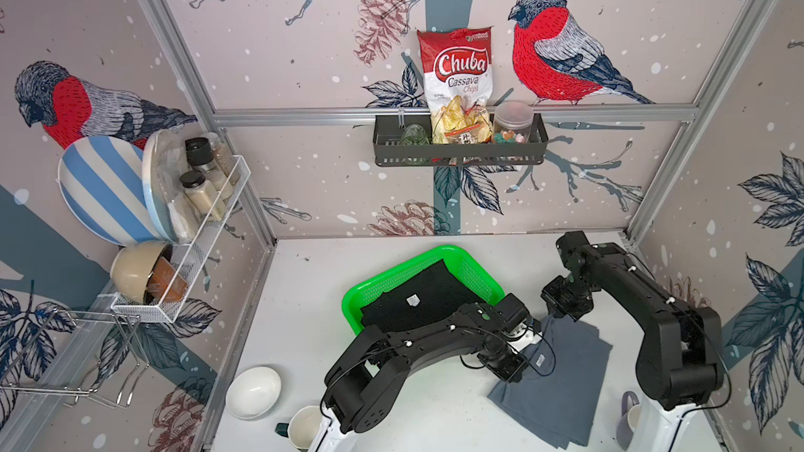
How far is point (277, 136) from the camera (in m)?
1.02
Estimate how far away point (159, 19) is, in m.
0.77
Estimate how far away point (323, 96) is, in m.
0.94
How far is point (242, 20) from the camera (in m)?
0.81
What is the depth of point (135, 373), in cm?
65.3
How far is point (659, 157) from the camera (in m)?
1.09
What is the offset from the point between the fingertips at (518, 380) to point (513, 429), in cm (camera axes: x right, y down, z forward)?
-1.5, 10.4, -2.1
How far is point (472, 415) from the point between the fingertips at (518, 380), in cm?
13.1
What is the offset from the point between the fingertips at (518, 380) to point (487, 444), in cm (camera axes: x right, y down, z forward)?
-7.6, 12.8, -4.0
